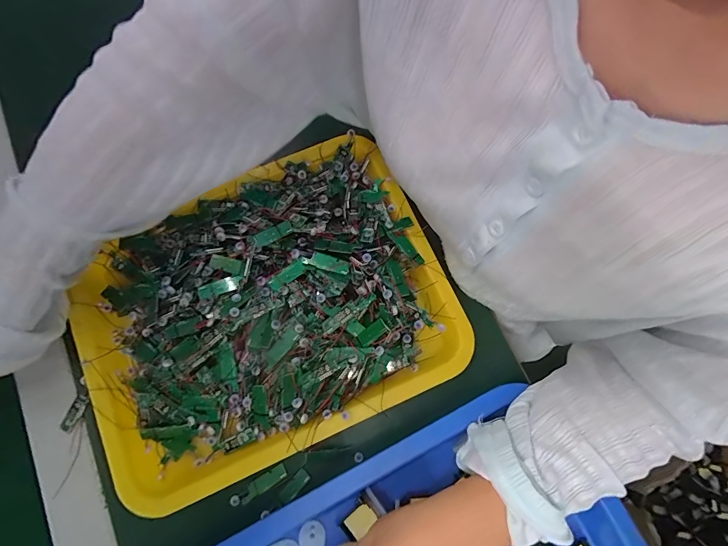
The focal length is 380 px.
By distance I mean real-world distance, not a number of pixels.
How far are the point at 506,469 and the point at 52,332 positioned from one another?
376 mm

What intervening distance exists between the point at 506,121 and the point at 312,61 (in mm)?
131

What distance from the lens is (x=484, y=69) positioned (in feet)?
0.656

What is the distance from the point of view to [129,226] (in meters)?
0.293

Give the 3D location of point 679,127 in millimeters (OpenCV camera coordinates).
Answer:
(128, -59, 153)

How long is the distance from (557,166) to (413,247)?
179mm

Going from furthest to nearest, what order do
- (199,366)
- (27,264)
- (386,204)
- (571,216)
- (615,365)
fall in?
(386,204) > (199,366) > (615,365) > (27,264) > (571,216)

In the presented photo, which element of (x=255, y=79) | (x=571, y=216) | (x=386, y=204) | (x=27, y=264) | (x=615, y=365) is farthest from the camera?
(x=386, y=204)

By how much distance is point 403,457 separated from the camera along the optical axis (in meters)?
0.314

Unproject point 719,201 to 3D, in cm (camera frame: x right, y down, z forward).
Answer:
(15.8, -3.2, 16.7)

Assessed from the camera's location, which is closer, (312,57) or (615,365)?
(312,57)

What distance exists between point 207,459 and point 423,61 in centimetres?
35.8

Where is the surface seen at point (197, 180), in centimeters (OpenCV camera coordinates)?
(-12.7, -7.0, 28.9)

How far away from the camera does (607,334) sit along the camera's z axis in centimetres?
30.3

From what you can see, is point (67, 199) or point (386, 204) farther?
point (386, 204)

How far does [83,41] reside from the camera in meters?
0.672

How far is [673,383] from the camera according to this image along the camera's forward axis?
0.831ft

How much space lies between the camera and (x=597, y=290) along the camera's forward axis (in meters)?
0.227

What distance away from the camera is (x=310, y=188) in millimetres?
364

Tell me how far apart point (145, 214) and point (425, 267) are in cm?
24.0

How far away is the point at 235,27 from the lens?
0.674 feet

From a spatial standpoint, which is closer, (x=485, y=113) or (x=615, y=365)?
(x=485, y=113)

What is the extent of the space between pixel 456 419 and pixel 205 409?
221 millimetres
